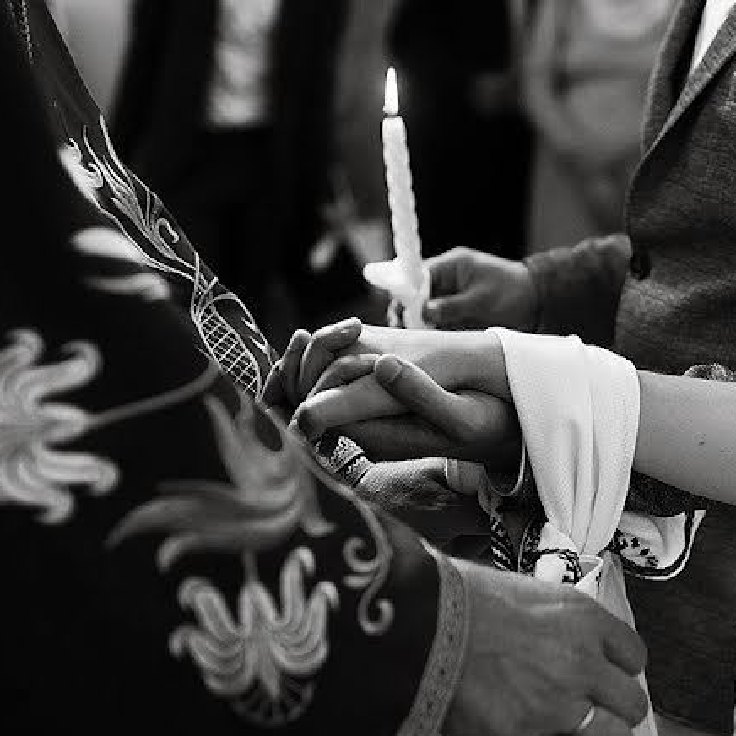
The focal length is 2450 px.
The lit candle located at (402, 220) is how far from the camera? About 170.3 centimeters from the camera.
